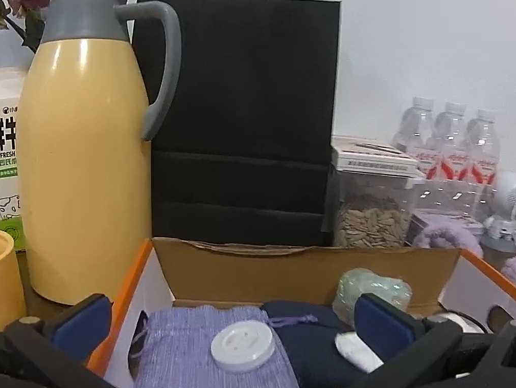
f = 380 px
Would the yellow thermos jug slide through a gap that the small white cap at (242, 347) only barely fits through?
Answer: no
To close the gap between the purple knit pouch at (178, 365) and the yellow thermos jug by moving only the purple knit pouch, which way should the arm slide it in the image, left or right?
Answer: left
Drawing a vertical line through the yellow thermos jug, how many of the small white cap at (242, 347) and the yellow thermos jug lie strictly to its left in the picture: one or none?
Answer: none
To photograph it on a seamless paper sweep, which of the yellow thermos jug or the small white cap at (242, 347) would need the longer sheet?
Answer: the yellow thermos jug
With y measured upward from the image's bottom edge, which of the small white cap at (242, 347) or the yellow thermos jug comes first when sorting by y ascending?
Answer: the small white cap
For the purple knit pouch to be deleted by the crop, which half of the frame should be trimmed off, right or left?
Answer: left
